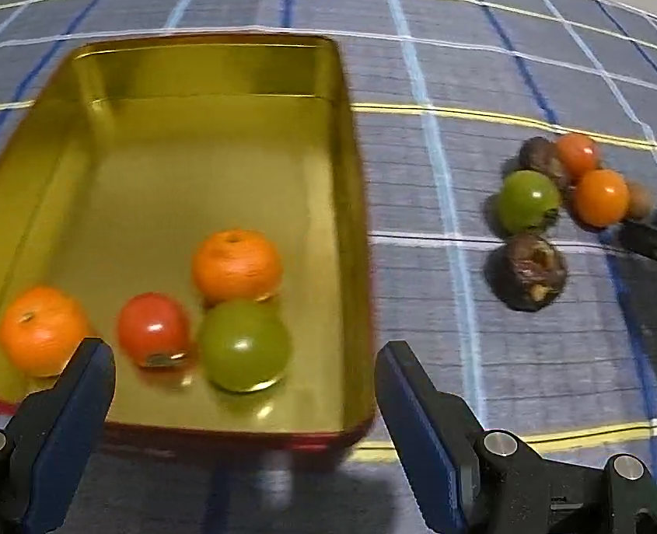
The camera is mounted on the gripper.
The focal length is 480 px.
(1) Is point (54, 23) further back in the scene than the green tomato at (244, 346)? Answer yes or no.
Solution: Yes
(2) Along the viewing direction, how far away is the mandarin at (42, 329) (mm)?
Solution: Around 166 mm
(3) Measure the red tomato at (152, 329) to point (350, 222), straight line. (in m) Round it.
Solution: Around 0.11 m
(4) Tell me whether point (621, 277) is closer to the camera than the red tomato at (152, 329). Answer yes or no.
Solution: No
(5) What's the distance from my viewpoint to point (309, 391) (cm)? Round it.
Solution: Around 20 cm
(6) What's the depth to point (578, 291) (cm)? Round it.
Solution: Around 24 cm
